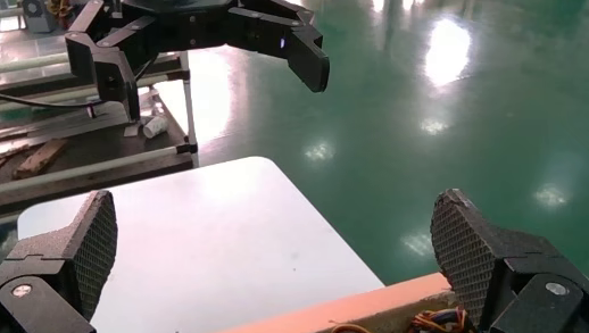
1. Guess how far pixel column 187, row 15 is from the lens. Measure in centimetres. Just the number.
33.7
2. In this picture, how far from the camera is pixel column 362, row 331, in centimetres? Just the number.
42.9
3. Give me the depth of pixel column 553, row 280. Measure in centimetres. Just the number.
10.5
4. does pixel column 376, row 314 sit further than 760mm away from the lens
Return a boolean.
False
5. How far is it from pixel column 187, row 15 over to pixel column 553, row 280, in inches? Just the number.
11.5
